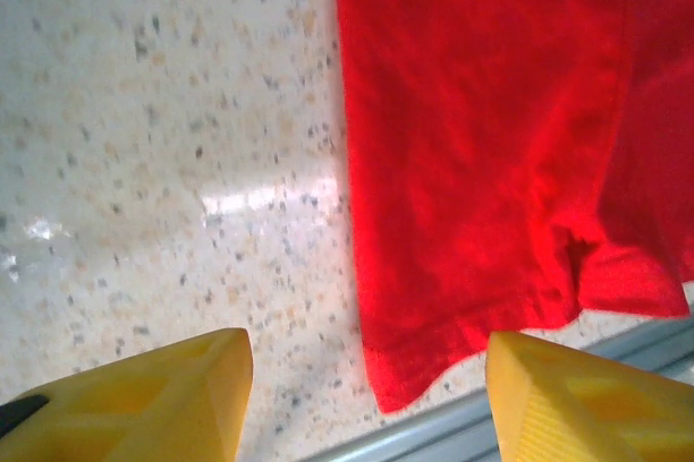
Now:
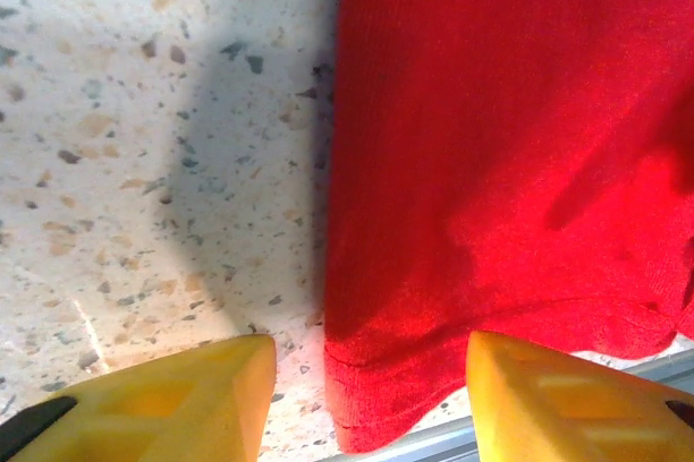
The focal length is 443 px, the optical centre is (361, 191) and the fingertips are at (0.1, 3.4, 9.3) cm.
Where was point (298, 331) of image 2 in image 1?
[346, 335]
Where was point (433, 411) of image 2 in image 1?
[436, 384]
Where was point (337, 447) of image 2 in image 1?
[379, 415]
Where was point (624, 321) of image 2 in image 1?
[543, 305]
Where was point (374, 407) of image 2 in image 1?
[396, 376]
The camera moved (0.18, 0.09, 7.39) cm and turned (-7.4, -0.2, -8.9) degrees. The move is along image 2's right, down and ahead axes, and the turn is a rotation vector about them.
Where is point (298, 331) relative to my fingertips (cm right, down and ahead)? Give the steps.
Match in image 1: (346, 335)
Lens distortion: small
Corrected for the turn = (346, 335) rotated by (7.4, 0.2, 8.9) degrees = (331, 270)
Parallax in y = 270 - 331 = -61 px
Pixels from centre = 270 - 191 = 79 px
Depth = (focal length · move down - pixels from centre · move ahead) / parallax = (443 · 0.09 - 79 · 7.39) / (-61) = (39.87 - 583.81) / (-61) = -543.94 / (-61) = 8.9 cm
Right of the camera = (x - centre x) · depth / focal length = (298 - 361) · 8.9 / 443 = -1.3 cm
Down from the camera = (y - centre y) · depth / focal length = (331 - 191) · 8.9 / 443 = 2.8 cm
From the fingertips = (right, down, depth) - fingertips = (-1.3, 2.8, 8.9) - (0.1, 3.4, 9.3) = (-1.4, -0.6, -0.4) cm
Between the fingers? yes
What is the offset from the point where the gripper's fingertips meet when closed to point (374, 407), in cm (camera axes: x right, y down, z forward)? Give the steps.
Match in image 1: (396, 376)
Lens distortion: small
Corrected for the turn = (396, 376) rotated by (7.4, 0.2, 8.9) degrees = (373, 315)
Parallax in y = 315 - 407 = -92 px
Pixels from centre = 315 - 191 = 124 px
Depth = (focal length · move down - pixels from centre · move ahead) / parallax = (443 · 0.09 - 124 · 7.39) / (-92) = (39.87 - 916.36) / (-92) = -876.49 / (-92) = 9.5 cm
Right of the camera = (x - centre x) · depth / focal length = (374 - 361) · 9.5 / 443 = 0.3 cm
Down from the camera = (y - centre y) · depth / focal length = (407 - 191) · 9.5 / 443 = 4.6 cm
From the fingertips = (right, down, depth) - fingertips = (0.3, 4.6, 9.5) - (0.1, 3.4, 9.3) = (0.2, 1.2, 0.2) cm
Between the fingers? maybe
